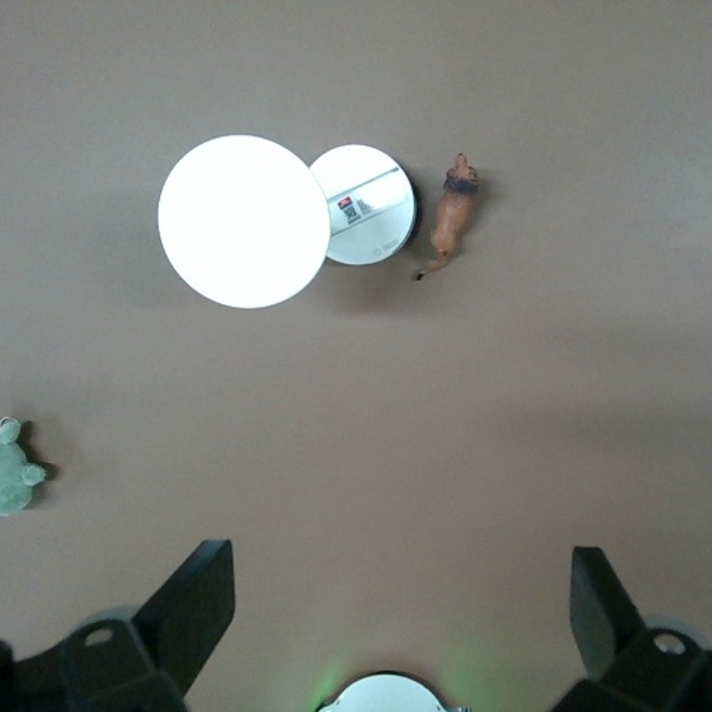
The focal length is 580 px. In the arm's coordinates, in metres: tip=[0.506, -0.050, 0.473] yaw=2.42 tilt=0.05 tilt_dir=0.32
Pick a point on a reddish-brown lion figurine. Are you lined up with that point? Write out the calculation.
Reddish-brown lion figurine: at (456, 203)
Spot straight below the gripper: (442, 360)
Gap right in the picture ≈ 0.019 m
Gap up in the picture ≈ 0.159 m
Picture right, in the arm's axes = (cos(yaw), sin(yaw)) = (cos(2.42), sin(2.42)) = (-0.751, 0.661)
Picture up, in the arm's axes = (-sin(yaw), cos(yaw)) = (-0.661, -0.751)
Move = gap right × picture right + gap up × picture up = 0.019 × (-0.751, 0.661) + 0.159 × (-0.661, -0.751) = (-0.119, -0.107) m
Goal = tip + move = (0.506, -0.050) + (-0.119, -0.107) = (0.387, -0.157) m
Distance to move = √((-0.119)² + (-0.107)²) = 0.160 m
Lined up (within 0.02 m)? 0.160 ≥ 0.02, so no
